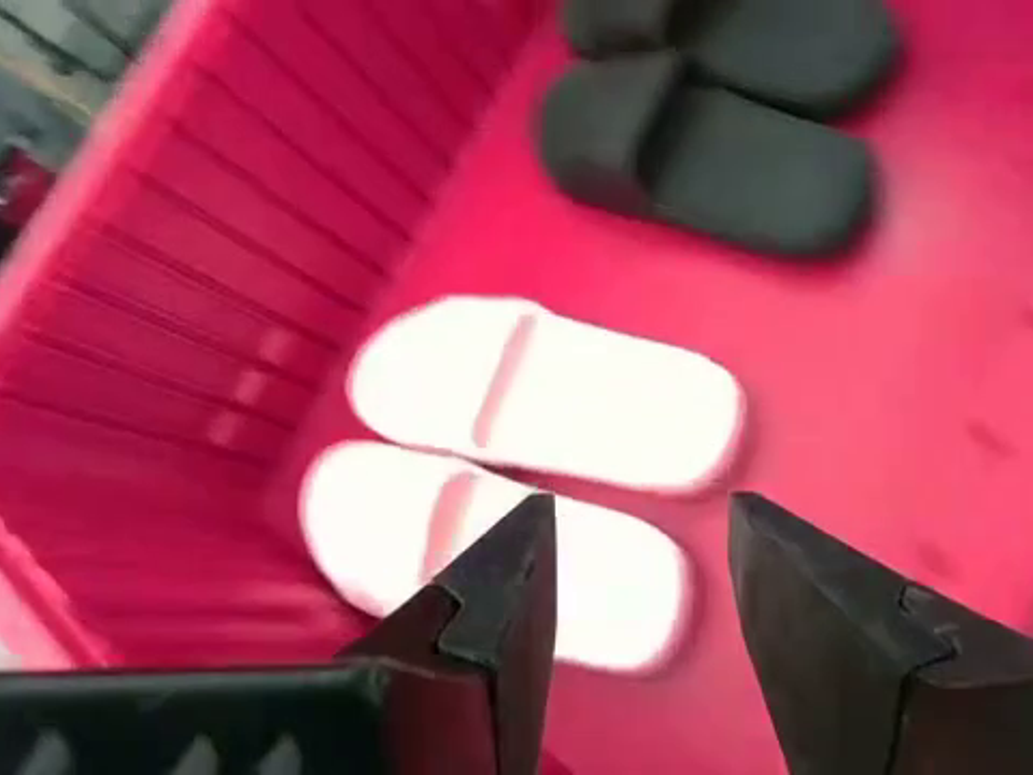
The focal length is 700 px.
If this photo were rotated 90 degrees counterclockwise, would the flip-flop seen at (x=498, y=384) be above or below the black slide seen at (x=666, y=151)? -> Below
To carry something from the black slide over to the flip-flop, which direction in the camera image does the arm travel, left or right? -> Left
